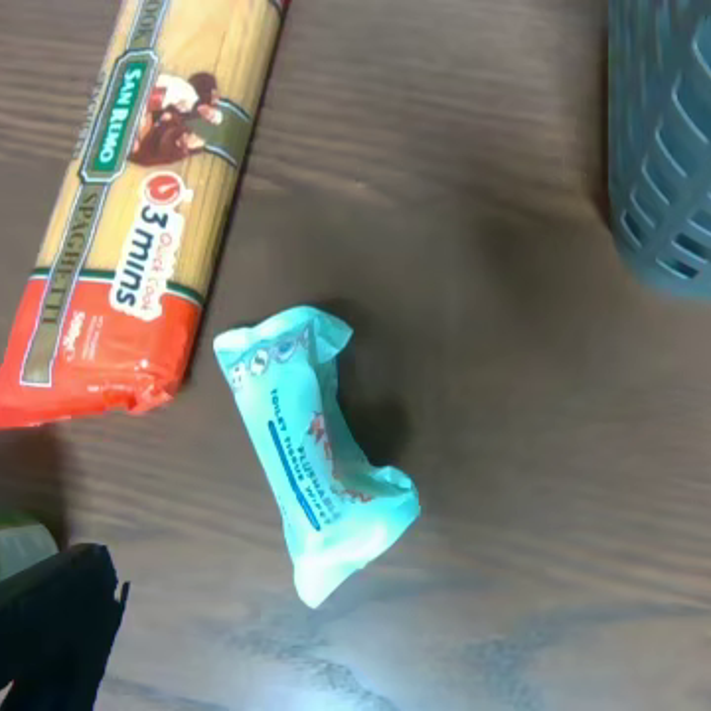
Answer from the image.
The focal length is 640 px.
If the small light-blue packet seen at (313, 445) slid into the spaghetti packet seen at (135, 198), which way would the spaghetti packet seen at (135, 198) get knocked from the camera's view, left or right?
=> left
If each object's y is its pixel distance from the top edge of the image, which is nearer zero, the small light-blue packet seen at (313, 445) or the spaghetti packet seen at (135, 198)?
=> the spaghetti packet
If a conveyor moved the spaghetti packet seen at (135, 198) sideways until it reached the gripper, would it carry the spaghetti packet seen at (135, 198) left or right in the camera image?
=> right
